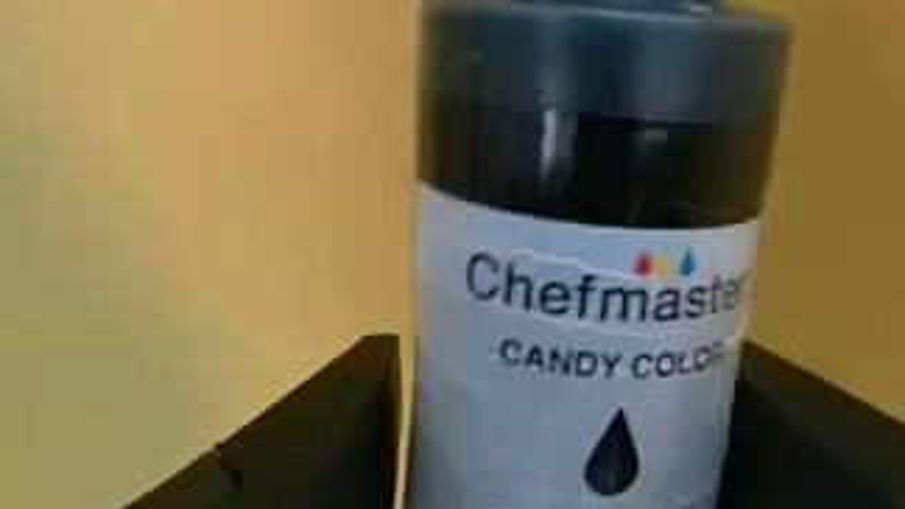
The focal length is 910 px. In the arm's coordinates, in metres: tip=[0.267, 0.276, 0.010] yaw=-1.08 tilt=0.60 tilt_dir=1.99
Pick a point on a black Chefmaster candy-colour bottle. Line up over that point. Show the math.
Black Chefmaster candy-colour bottle: at (587, 292)
Where the gripper would land: (575, 392)
Offset right in the picture ≈ 0.014 m
Offset up in the picture ≈ 0.023 m
Picture right, in the arm's axes = (cos(yaw), sin(yaw)) = (cos(-1.08), sin(-1.08)) = (0.471, -0.882)
Picture up, in the arm's axes = (-sin(yaw), cos(yaw)) = (0.882, 0.471)
Move = offset right × picture right + offset up × picture up = 0.014 × (0.471, -0.882) + 0.023 × (0.882, 0.471) = (0.027, -0.002) m
Goal = tip + move = (0.267, 0.276) + (0.027, -0.002) = (0.294, 0.274) m
Length of the move = √(0.027² + (-0.002)²) = 0.027 m
Lined up to begin with (within 0.02 m)? 0.027 ≥ 0.02, so no
